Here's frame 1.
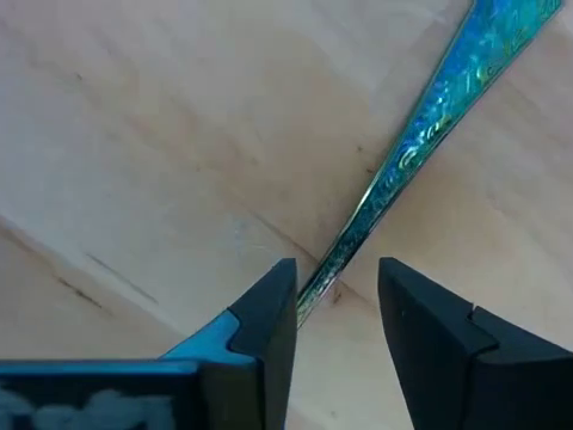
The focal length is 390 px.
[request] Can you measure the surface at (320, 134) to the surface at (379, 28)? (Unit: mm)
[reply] The 3D distance between the surface at (320, 134) and the surface at (379, 28) comes to 30 millimetres.
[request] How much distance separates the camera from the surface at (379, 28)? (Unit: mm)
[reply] The surface at (379, 28) has a depth from the camera of 93 millimetres.
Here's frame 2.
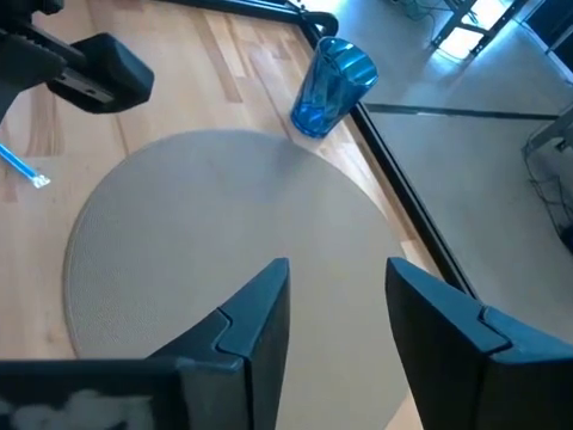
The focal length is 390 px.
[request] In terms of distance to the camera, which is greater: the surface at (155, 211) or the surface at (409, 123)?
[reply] Seen from the camera, of the surface at (155, 211) and the surface at (409, 123) the further one is the surface at (409, 123).
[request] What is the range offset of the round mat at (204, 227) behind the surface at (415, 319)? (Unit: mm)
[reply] Measured from the camera, the round mat at (204, 227) sits behind the surface at (415, 319) by 324 millimetres.
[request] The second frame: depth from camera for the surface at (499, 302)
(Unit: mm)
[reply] From the look of it, the surface at (499, 302) is 1774 millimetres from the camera.
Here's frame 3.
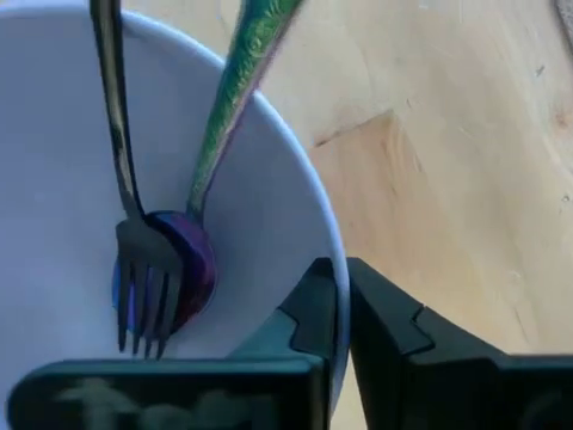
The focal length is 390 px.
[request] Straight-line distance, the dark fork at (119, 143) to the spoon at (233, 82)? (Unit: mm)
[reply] The distance separating the dark fork at (119, 143) and the spoon at (233, 82) is roughly 58 millimetres.
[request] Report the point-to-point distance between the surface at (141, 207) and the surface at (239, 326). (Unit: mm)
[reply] The distance from the surface at (141, 207) to the surface at (239, 326) is 54 millimetres.
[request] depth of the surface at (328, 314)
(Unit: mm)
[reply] From the viewpoint of this photo, the surface at (328, 314) is 72 millimetres away.
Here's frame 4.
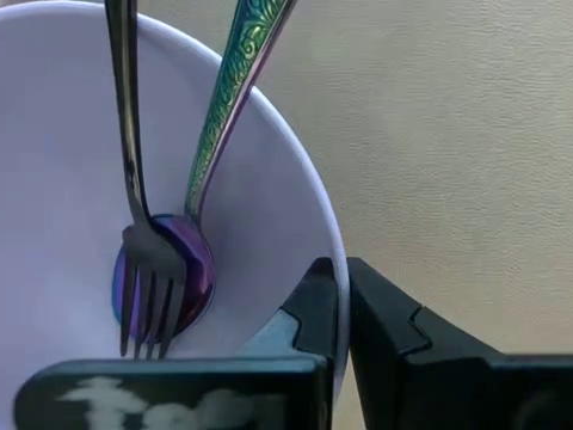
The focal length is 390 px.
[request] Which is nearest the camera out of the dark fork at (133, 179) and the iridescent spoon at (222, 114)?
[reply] Of the two, the dark fork at (133, 179) and the iridescent spoon at (222, 114), the one nearest the camera is the iridescent spoon.
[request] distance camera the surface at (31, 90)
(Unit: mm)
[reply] In camera coordinates, the surface at (31, 90) has a depth of 119 millimetres.
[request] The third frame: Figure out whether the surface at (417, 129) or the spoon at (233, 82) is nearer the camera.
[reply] Of the spoon at (233, 82) and the surface at (417, 129), the camera is closer to the spoon at (233, 82).
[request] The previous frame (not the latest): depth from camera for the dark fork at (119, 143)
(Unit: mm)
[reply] The dark fork at (119, 143) sits 124 millimetres from the camera.
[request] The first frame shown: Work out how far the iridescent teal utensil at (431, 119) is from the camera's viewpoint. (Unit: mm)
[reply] From where the picture was taken, the iridescent teal utensil at (431, 119) is about 98 millimetres away.
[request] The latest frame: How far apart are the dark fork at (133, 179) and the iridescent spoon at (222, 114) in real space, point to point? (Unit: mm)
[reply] distance from the dark fork at (133, 179) to the iridescent spoon at (222, 114) is roughly 42 millimetres
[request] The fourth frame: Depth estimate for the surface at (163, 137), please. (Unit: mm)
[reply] Measured from the camera, the surface at (163, 137) is 127 millimetres away.
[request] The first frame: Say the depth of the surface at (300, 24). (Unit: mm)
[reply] Measured from the camera, the surface at (300, 24) is 94 millimetres away.
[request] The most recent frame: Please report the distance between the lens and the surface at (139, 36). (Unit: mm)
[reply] The z-distance from the camera to the surface at (139, 36) is 100 millimetres.
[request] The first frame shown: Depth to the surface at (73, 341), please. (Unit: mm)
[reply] The distance from the camera to the surface at (73, 341) is 125 millimetres.
